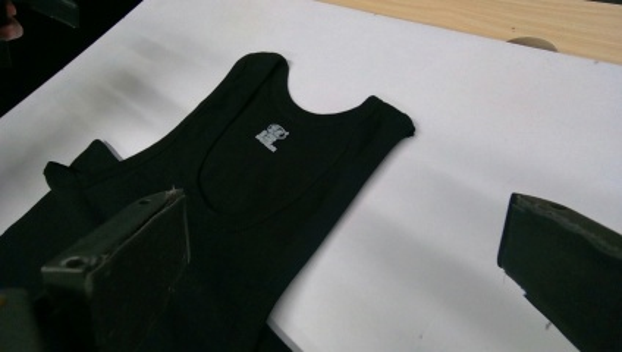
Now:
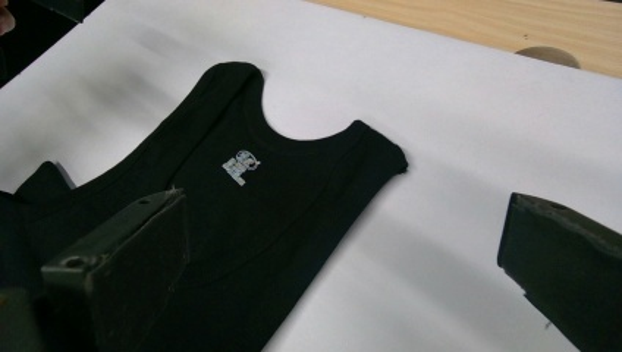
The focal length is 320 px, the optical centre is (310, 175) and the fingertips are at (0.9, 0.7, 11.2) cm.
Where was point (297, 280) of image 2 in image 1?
[324, 221]
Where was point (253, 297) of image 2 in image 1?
[287, 235]
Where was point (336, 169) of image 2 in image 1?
[355, 134]
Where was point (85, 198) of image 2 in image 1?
[134, 168]
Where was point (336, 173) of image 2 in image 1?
[355, 138]
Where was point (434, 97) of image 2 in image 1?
[437, 77]
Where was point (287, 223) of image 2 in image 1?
[314, 178]
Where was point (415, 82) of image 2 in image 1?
[420, 65]
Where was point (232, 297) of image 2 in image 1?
[269, 236]
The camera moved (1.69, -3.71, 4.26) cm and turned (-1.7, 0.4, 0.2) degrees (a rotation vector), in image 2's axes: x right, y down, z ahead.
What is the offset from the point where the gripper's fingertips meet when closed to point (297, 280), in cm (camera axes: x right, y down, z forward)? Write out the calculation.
In image 1: (324, 221)
Lens distortion: small
Without the rotation = (324, 221) rotated by (1.7, -0.4, -0.2) degrees = (322, 211)
Shift in y = 211 − 280 = -69 px
Pixels from centre = 211 − 175 = 36 px
Depth = (focal length × move down − pixels from centre × move ahead) ÷ shift = (320 × (-3.71) − 36 × 4.26) ÷ (-69) = (-1187.2 − 153.36) ÷ (-69) = -1340.56 ÷ (-69) = 19.4 cm
Right of the camera = (x − centre x) × depth ÷ focal length = (297 − 310) × 19.4 ÷ 320 = -0.8 cm
Down from the camera = (y − centre y) × depth ÷ focal length = (280 − 175) × 19.4 ÷ 320 = 6.4 cm
From the fingertips = (right, down, depth) − fingertips = (-0.8, 6.4, 19.4) − (0.9, 0.7, 11.2) = (-1.7, 5.7, 8.2) cm
Would closing now pinch that exact spot? no
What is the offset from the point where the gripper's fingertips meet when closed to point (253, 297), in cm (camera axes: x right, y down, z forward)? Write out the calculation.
In image 1: (287, 235)
Lens distortion: small
Without the rotation = (287, 235) rotated by (1.7, -0.4, -0.2) degrees = (285, 225)
Shift in y = 225 − 297 = -72 px
Pixels from centre = 225 − 175 = 50 px
Depth = (focal length × move down − pixels from centre × move ahead) ÷ shift = (320 × (-3.71) − 50 × 4.26) ÷ (-72) = (-1187.2 − 213) ÷ (-72) = -1400.2 ÷ (-72) = 19.4 cm
Right of the camera = (x − centre x) × depth ÷ focal length = (253 − 310) × 19.4 ÷ 320 = -3.5 cm
Down from the camera = (y − centre y) × depth ÷ focal length = (297 − 175) × 19.4 ÷ 320 = 7.4 cm
From the fingertips = (right, down, depth) − fingertips = (-3.5, 7.4, 19.4) − (0.9, 0.7, 11.2) = (-4.4, 6.7, 8.2) cm
Would closing now pinch that exact spot? no
